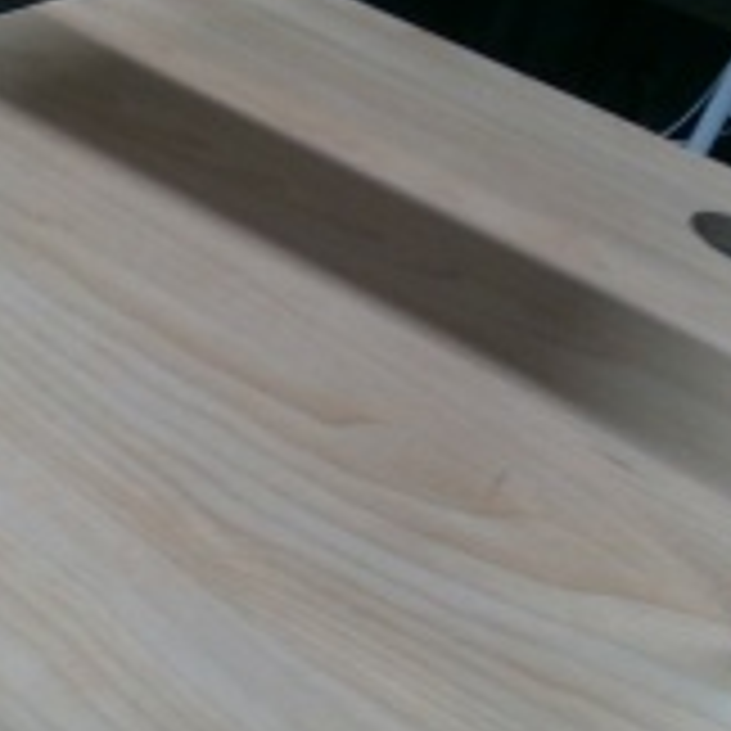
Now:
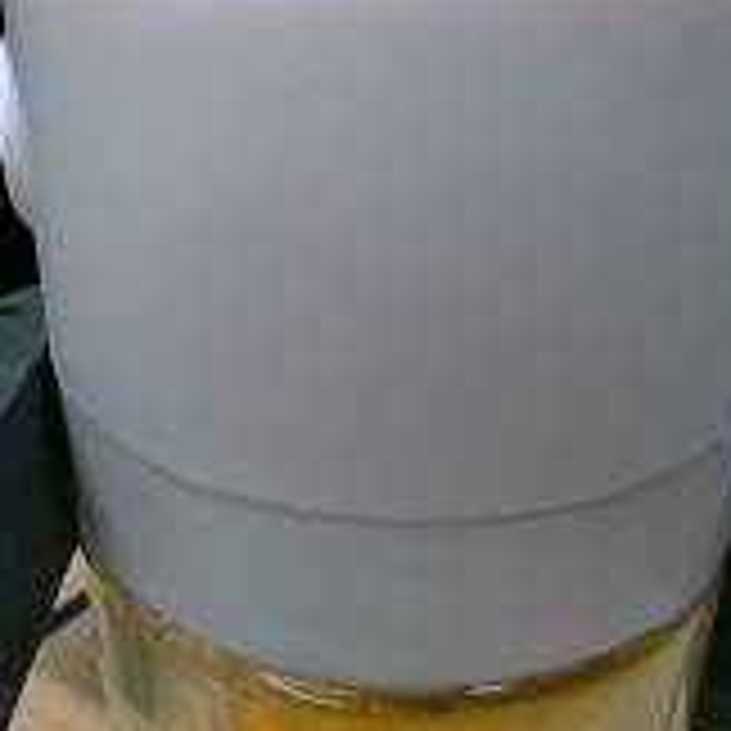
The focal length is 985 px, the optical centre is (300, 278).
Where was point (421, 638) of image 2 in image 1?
out of view
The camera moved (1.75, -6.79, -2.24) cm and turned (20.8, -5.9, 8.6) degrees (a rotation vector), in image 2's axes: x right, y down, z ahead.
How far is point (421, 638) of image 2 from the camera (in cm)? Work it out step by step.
Same point in image 1: out of view, so can't triangulate
Depth ≈ 6.7 cm
